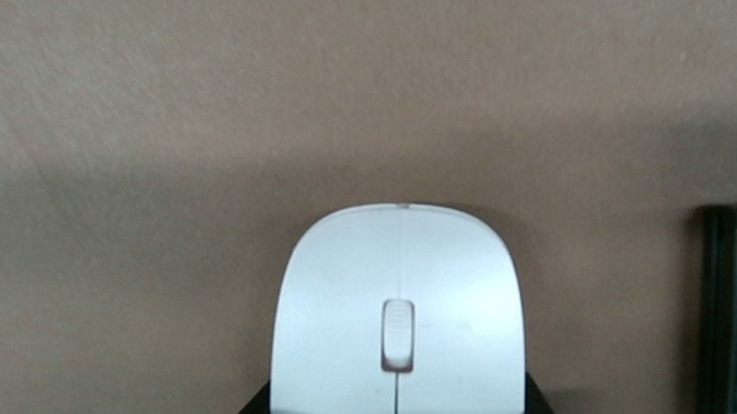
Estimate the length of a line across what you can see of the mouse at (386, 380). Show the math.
Real size: about 5.5 cm
Endpoints: (271, 380), (523, 380)
Apparent size = 523 - 271 = 252 px
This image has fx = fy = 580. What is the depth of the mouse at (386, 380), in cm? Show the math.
Depth = focal length * real size / apparent size = 580 * 5.5 / 252 = 12.7 cm
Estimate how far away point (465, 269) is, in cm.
12.8
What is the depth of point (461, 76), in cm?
13.9
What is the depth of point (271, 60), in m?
0.139
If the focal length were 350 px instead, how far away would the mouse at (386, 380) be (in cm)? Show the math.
Depth = focal length * real size / apparent size = 350 * 5.5 / 252 = 7.6 cm
